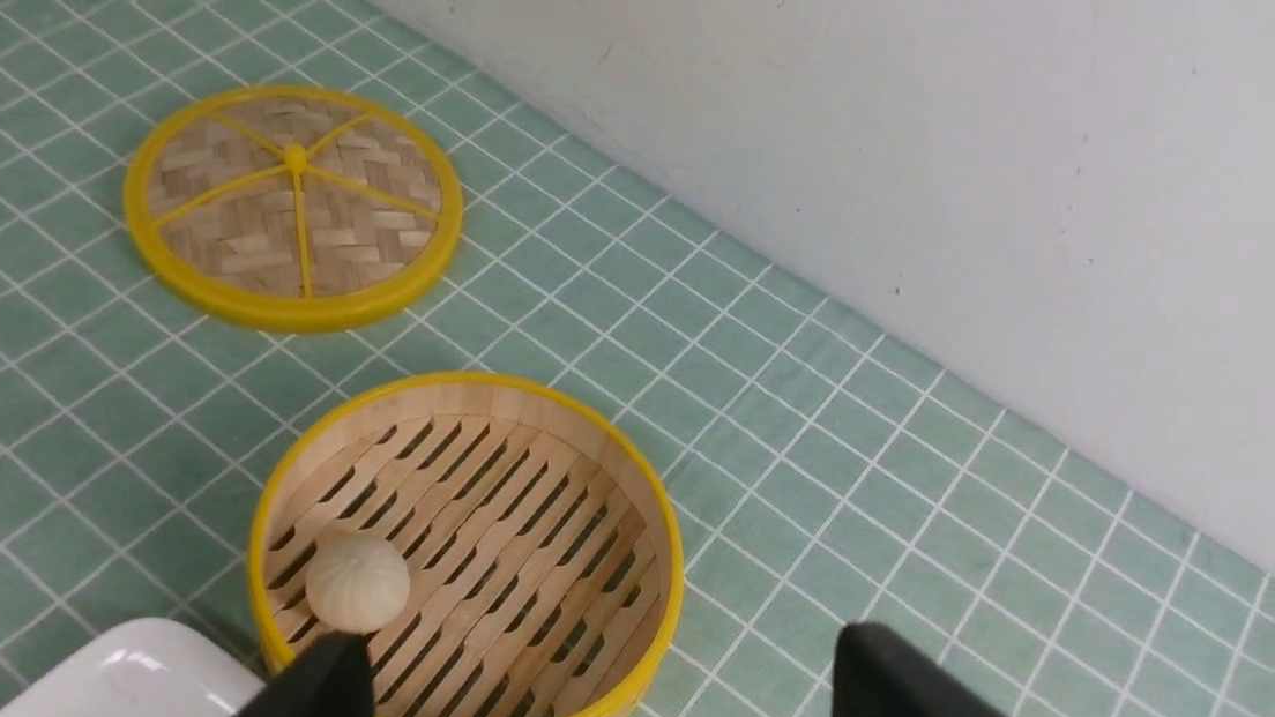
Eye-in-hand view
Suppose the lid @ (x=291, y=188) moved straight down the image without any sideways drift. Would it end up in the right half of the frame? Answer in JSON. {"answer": "no"}
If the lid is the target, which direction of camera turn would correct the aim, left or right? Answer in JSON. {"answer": "left"}
